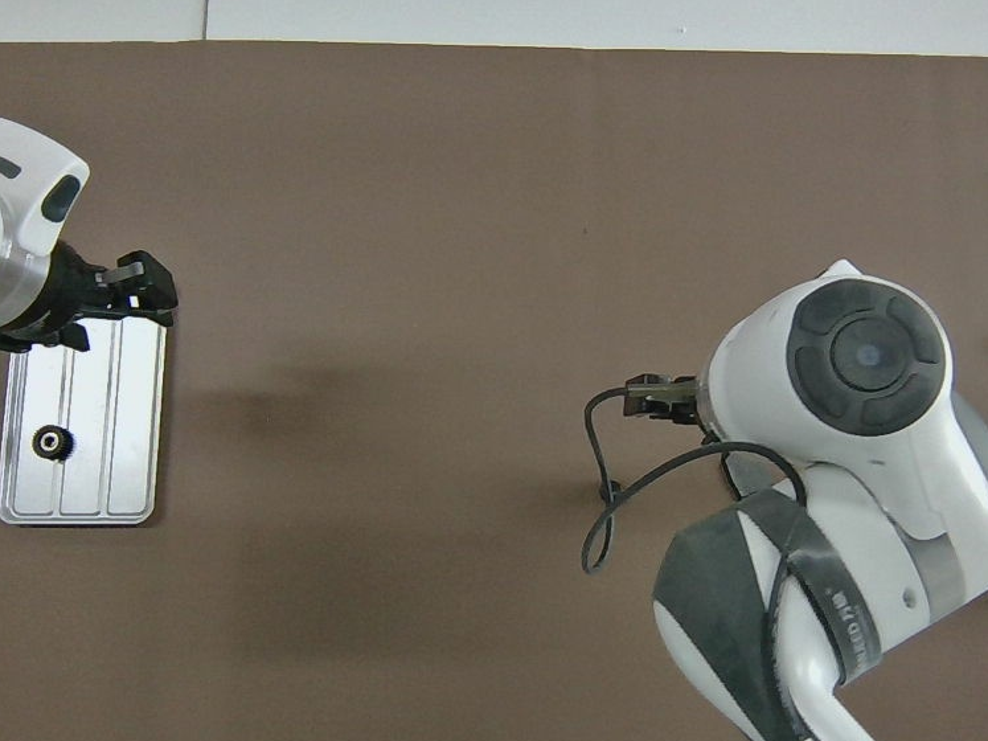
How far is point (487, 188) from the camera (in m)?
0.909
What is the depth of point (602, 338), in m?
0.890
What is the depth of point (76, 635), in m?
0.835
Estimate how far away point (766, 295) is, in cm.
89.4
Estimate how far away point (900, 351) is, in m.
0.394
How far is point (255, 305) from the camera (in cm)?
89.0
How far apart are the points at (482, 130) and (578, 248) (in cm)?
15.9
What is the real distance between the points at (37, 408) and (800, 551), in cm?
76.4
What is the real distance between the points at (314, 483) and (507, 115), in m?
0.415
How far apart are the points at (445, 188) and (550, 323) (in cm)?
17.3
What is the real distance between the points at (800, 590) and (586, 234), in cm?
55.6
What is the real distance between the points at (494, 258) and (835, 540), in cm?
55.6
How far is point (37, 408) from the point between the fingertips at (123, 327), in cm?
18.3
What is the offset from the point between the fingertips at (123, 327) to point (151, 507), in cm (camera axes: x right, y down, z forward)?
-2.1, 16.2, 9.4
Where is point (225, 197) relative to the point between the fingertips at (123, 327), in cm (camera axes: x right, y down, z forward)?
3.1, -14.0, 13.9
